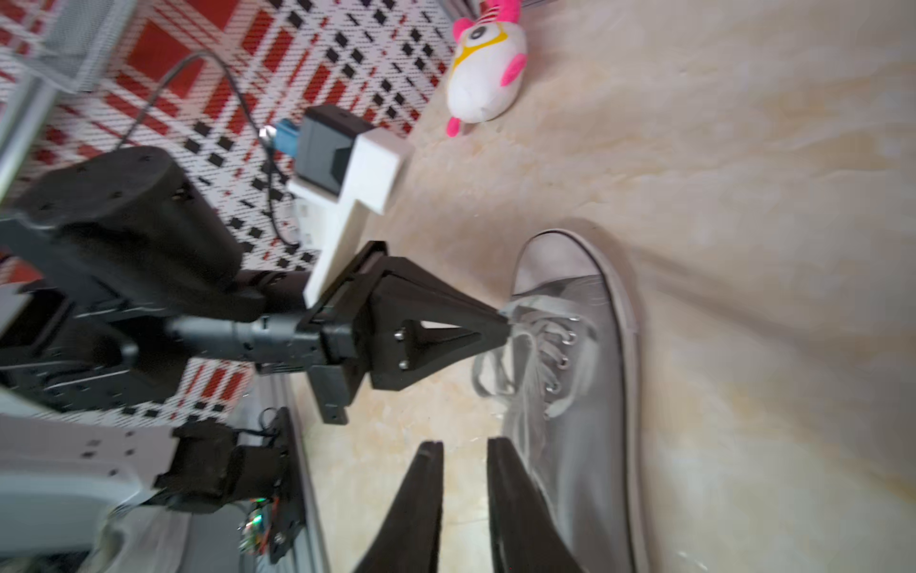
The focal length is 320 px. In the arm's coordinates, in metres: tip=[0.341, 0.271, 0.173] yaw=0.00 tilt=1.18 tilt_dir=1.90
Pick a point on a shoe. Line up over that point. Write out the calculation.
Shoe: at (570, 388)
Going straight down, the gripper lands at: (601, 489)
Gap right in the image ≈ -0.004 m
Gap up in the image ≈ 0.050 m
Image right, in the arm's axes = (cos(yaw), sin(yaw)) = (cos(0.00), sin(0.00)) = (1.000, 0.000)
Image up, in the arm's axes = (-sin(yaw), cos(yaw)) = (0.000, 1.000)
Move = gap right * image right + gap up * image up = -0.004 * (1.000, 0.000) + 0.050 * (0.000, 1.000) = (-0.004, 0.050) m
Goal = tip + move = (0.341, 0.271) + (-0.004, 0.050) = (0.337, 0.321) m
Distance to move = sqrt((-0.004)^2 + 0.050^2) = 0.050 m
Lined up to begin with (within 0.02 m)? 0.050 >= 0.02, so no
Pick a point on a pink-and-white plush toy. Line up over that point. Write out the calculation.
Pink-and-white plush toy: at (491, 54)
Going straight down, the gripper lands at: (601, 489)
Gap right in the image ≈ -0.015 m
Gap up in the image ≈ 0.412 m
Image right, in the arm's axes = (cos(yaw), sin(yaw)) = (cos(0.00), sin(0.00)) = (1.000, 0.000)
Image up, in the arm's axes = (-sin(yaw), cos(yaw)) = (0.000, 1.000)
Move = gap right * image right + gap up * image up = -0.015 * (1.000, 0.000) + 0.412 * (0.000, 1.000) = (-0.015, 0.412) m
Goal = tip + move = (0.341, 0.271) + (-0.015, 0.412) = (0.326, 0.683) m
Distance to move = sqrt((-0.015)^2 + 0.412^2) = 0.412 m
Lined up to begin with (within 0.02 m)? 0.412 >= 0.02, so no
